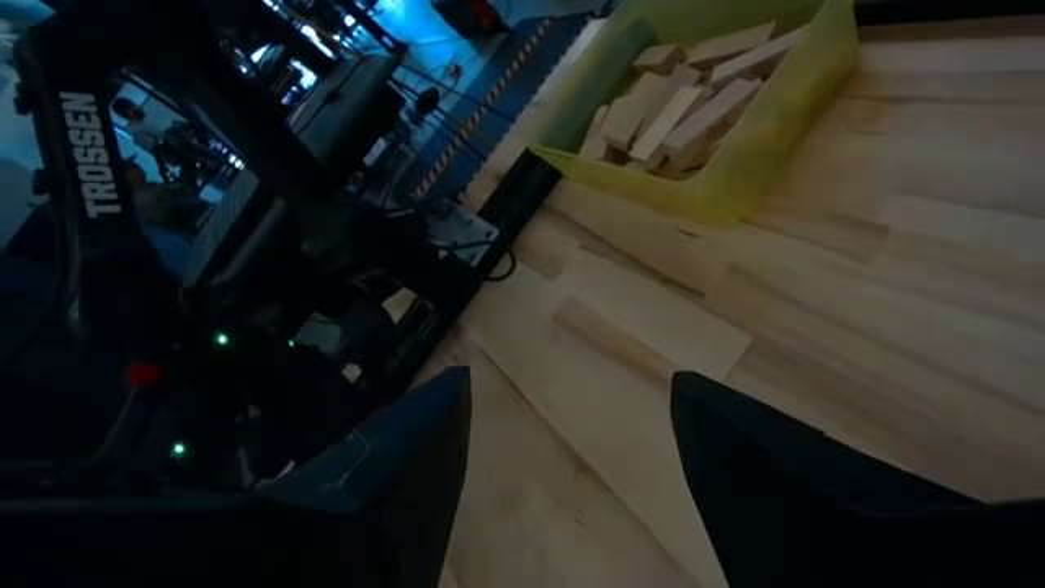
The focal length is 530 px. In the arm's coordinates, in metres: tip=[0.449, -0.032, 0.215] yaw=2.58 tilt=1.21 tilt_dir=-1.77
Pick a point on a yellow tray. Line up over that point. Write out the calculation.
Yellow tray: at (715, 196)
Going straight down, the gripper lands at: (899, 578)
Gap right in the picture ≈ -0.009 m
Gap up in the picture ≈ 0.231 m
Picture right, in the arm's axes = (cos(yaw), sin(yaw)) = (cos(2.58), sin(2.58)) = (-0.846, 0.533)
Picture up, in the arm's axes = (-sin(yaw), cos(yaw)) = (-0.533, -0.846)
Move = gap right × picture right + gap up × picture up = -0.009 × (-0.846, 0.533) + 0.231 × (-0.533, -0.846) = (-0.116, -0.200) m
Target = tip + move = (0.449, -0.032) + (-0.116, -0.200) = (0.333, -0.232) m
Distance to move = √((-0.116)² + (-0.200)²) = 0.231 m
Lined up before the move (within 0.02 m)? 0.231 ≥ 0.02, so no
